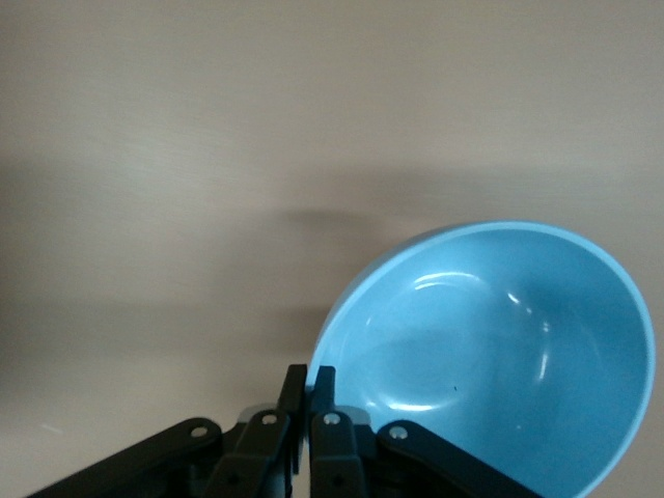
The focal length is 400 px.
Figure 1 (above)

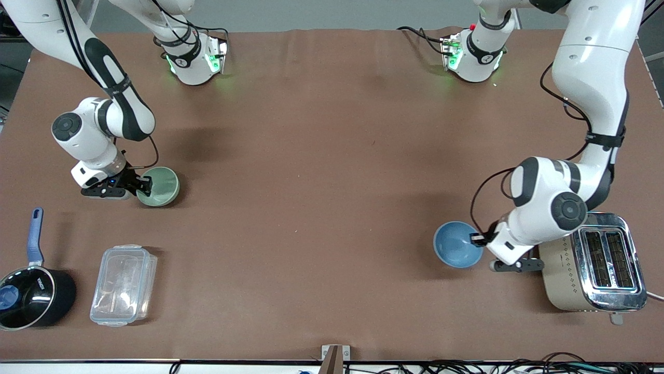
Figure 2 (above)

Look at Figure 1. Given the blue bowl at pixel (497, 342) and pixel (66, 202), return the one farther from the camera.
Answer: pixel (66, 202)
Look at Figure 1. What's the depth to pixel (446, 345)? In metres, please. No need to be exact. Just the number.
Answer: 0.19
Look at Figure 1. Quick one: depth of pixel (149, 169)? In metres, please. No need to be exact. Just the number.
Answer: 0.22
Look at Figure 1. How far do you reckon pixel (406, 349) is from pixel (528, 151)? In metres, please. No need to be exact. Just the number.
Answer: 0.14
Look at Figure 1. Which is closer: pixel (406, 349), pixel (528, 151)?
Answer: pixel (406, 349)
